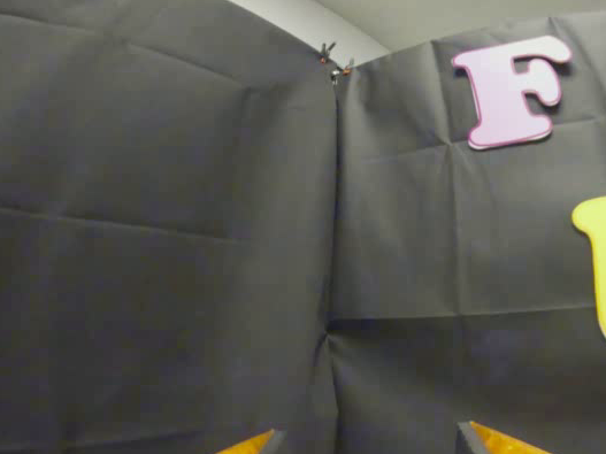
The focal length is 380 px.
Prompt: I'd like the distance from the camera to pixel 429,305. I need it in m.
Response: 0.656 m

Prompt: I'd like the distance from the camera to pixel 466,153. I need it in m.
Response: 0.721 m

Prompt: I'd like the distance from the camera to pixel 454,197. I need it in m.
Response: 0.704 m

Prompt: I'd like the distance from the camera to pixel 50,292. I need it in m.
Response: 0.451 m

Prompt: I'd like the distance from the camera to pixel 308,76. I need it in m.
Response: 1.022 m

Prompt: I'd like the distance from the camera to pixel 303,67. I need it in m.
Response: 1.018 m

